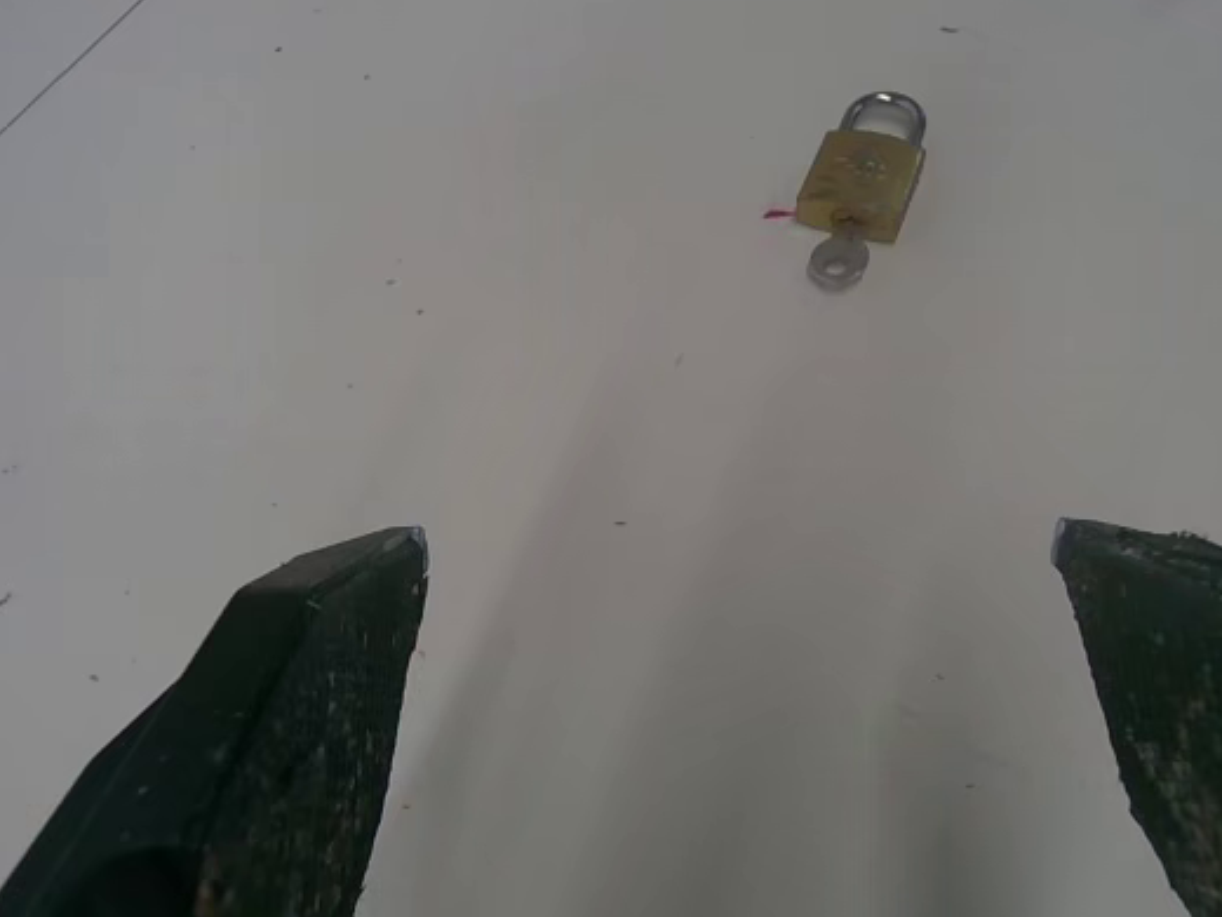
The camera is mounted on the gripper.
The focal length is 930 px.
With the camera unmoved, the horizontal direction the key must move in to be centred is left.
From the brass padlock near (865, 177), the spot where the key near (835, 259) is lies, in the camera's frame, 1 centimetre left, 2 centimetres down and 0 centimetres back.
